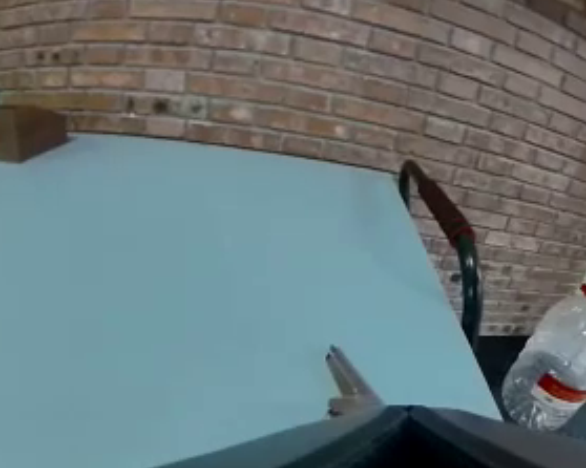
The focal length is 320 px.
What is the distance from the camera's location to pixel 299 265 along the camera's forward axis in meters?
0.411

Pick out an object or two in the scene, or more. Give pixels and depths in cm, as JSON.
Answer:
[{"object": "red brick wall", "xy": [261, 11], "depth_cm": 68.5}]

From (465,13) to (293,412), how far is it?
0.870 metres

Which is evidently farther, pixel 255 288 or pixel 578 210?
pixel 578 210

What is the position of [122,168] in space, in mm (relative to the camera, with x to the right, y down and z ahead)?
(-349, -130, 654)

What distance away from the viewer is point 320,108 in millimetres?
769

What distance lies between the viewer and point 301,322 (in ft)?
1.057

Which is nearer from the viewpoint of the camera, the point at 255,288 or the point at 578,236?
the point at 255,288

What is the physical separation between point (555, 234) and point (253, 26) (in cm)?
110.7

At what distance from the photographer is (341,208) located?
1.881 feet

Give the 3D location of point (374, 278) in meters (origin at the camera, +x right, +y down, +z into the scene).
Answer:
(0.103, 0.057, 0.394)

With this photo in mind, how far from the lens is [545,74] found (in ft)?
2.039

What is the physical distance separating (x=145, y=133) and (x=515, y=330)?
4.828ft

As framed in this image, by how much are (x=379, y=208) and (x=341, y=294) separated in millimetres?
280

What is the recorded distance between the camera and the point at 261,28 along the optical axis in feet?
2.306

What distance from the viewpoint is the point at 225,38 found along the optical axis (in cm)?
72.4

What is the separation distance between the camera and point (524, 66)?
0.626 metres

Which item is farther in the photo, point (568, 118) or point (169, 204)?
point (568, 118)
